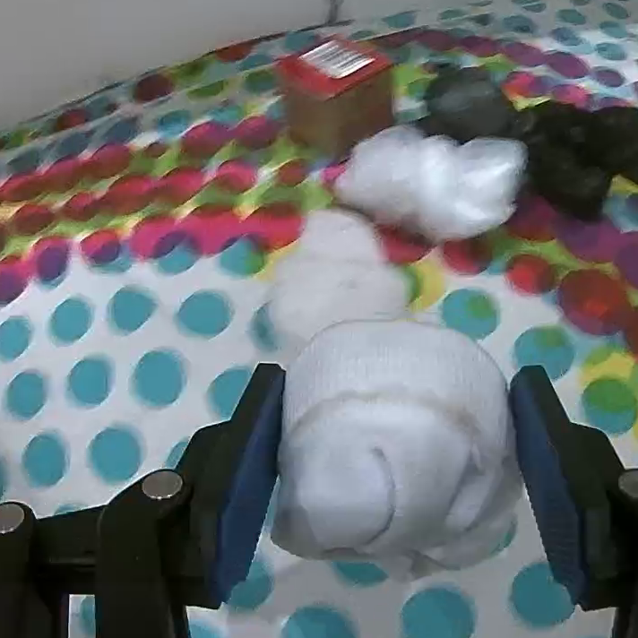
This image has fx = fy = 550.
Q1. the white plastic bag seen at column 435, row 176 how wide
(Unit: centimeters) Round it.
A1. 4cm

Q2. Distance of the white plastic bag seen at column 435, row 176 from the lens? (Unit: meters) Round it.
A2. 0.23m

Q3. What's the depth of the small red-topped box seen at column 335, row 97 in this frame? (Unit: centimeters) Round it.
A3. 25cm

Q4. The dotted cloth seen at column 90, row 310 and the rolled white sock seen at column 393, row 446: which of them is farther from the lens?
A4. the dotted cloth

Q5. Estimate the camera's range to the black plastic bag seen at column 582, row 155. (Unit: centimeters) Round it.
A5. 24cm

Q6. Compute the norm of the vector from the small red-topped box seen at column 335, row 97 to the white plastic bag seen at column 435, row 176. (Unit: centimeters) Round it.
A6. 6cm

